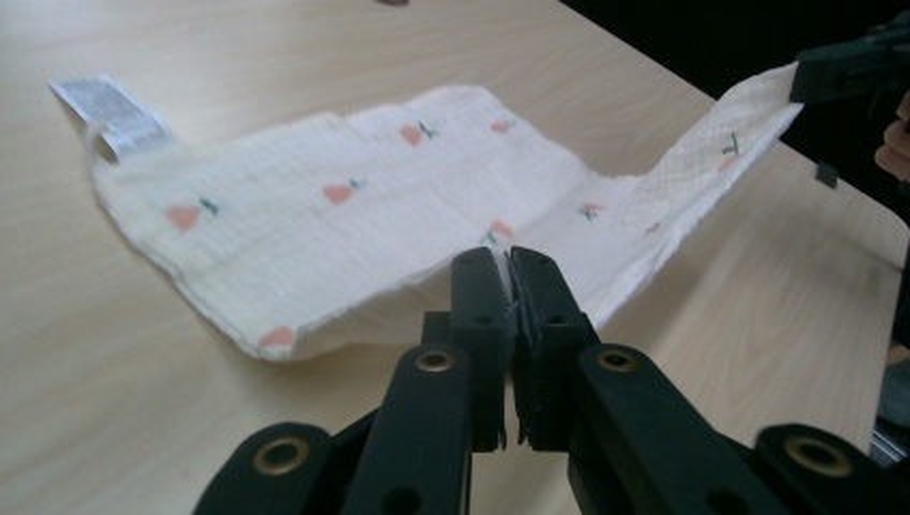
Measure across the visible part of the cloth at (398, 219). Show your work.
True size ≈ 28.8 cm
Edge pixels: (140, 249), (735, 182)
Size in pixels = √((735 - 140)² + (249 - 182)²) = 599 px
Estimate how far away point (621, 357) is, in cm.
7.2
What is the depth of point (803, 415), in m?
0.259
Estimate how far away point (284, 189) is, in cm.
26.3
